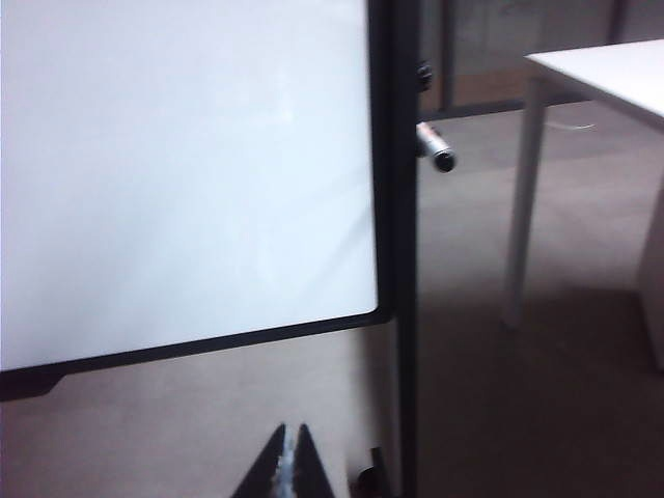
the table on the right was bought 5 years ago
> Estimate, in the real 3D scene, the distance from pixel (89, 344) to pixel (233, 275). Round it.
15 centimeters
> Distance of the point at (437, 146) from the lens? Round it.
Its depth is about 37 centimeters.
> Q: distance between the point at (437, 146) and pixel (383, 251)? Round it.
Approximately 11 centimeters.
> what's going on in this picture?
a framed whiteboard stands on an indoor floor with part of a table off to the right and a dark gripper tip poking in at the bottom.
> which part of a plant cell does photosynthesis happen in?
the chloroplast
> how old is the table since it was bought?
5 years
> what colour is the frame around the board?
black
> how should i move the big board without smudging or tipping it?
hold the frame and push slowly
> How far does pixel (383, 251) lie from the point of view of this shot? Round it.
The depth is 44 centimeters.
